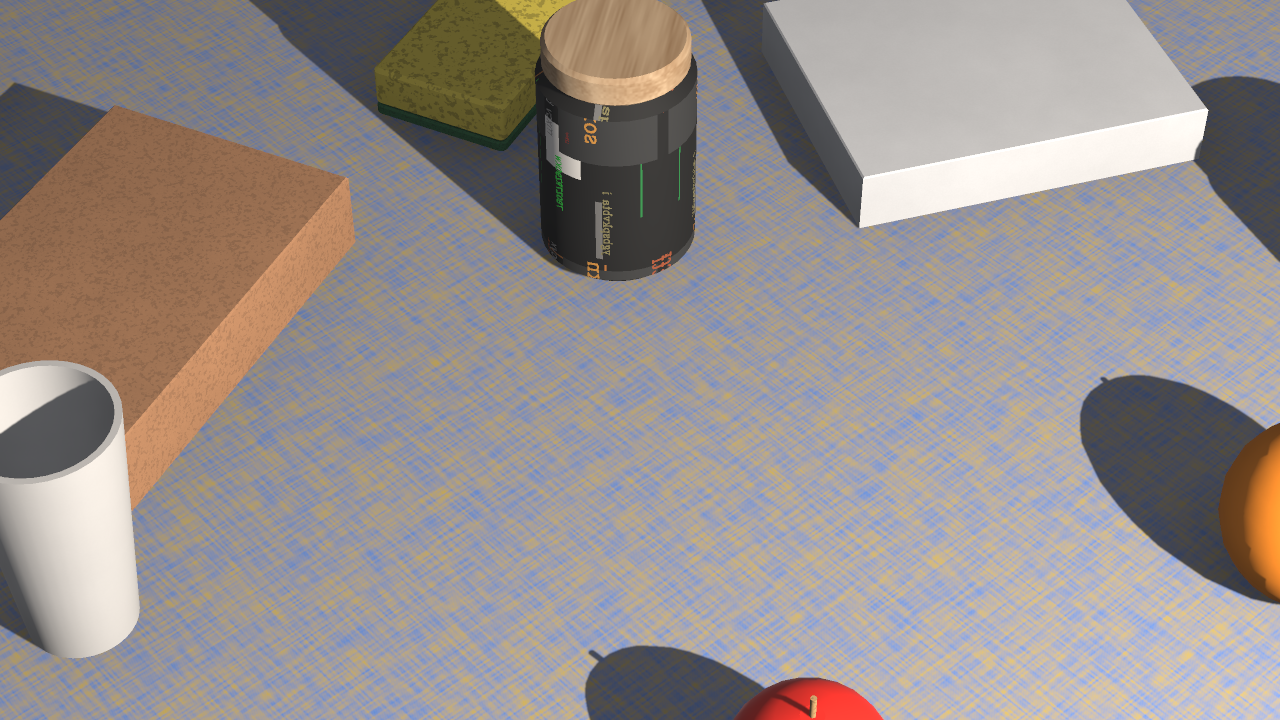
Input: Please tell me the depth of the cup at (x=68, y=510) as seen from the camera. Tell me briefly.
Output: It's 92.5 cm away.
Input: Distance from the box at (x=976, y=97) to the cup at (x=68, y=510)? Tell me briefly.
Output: Roughly 50.4 cm.
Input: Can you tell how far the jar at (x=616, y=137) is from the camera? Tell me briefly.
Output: Roughly 108.6 cm from the viewpoint.
